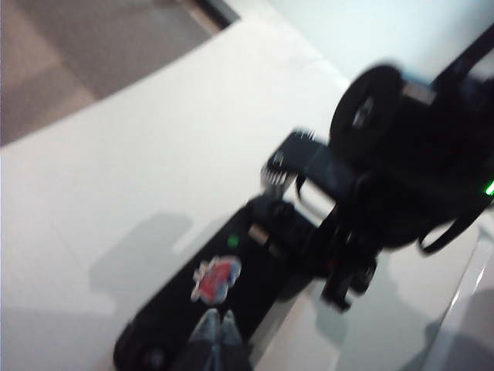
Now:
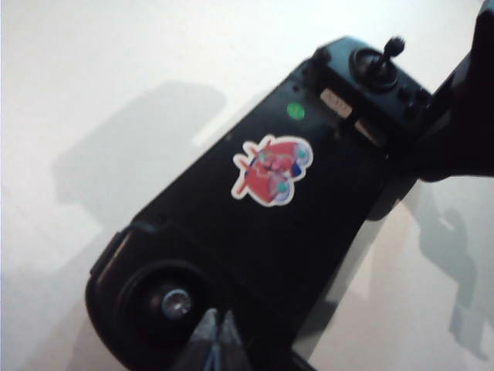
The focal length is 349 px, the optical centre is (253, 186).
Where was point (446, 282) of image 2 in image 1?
[329, 344]
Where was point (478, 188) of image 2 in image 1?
hidden
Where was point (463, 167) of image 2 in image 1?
moved
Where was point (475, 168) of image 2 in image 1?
moved
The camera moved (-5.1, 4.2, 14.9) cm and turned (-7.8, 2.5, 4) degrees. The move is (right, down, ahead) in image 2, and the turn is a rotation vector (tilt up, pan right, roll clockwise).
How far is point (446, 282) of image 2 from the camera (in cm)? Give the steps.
In image 1: (329, 344)
Lens distortion: small
Corrected for the turn = (329, 344) rotated by (7.8, -2.5, -4) degrees = (318, 284)
Disparity in x = 318 − 446 = -128 px
Pixels from centre = 318 − 253 = 65 px
Depth = (focal length × move right − pixels from centre × move ahead) / disparity = (349 × (-5.1) − 65 × 14.9) / (-128) = (-1779.9 − 968.5) / (-128) = -2748.4 / (-128) = 21.5 cm
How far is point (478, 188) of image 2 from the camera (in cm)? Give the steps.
In image 1: hidden, so can't triangulate
Estimated depth ≈ 26.0 cm
